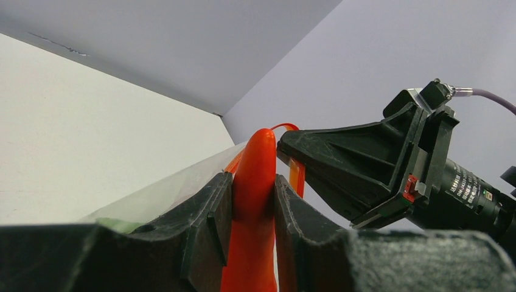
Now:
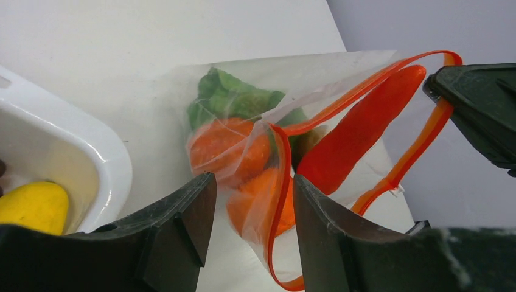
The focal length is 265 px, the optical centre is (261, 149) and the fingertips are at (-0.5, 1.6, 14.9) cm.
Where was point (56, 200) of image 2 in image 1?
out of view
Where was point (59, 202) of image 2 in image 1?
out of view
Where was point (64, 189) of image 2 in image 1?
out of view
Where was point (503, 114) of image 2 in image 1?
[340, 163]
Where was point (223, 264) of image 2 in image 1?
out of view
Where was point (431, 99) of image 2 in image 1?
[286, 164]
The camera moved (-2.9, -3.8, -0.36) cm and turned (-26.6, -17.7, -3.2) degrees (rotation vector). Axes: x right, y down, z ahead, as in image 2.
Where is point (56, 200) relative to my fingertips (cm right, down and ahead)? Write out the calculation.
In image 1: out of view, so can't triangulate
Depth ≈ 22.0 cm
Right of the camera ≈ -17.3 cm
Down from the camera ≈ 4.3 cm
From the fingertips = (right, down, depth) - fingertips = (-17.3, 4.3, 22.0) - (-0.5, 1.6, 14.9) = (-16.8, 2.7, 7.1) cm
Between the fingers? no
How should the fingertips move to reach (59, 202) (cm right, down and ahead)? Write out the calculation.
In image 1: out of view, so can't triangulate
Depth ≈ 22.2 cm
Right of the camera ≈ -17.2 cm
Down from the camera ≈ 4.5 cm
From the fingertips = (right, down, depth) - fingertips = (-17.2, 4.5, 22.2) - (-0.5, 1.6, 14.9) = (-16.7, 2.9, 7.3) cm
Between the fingers? no
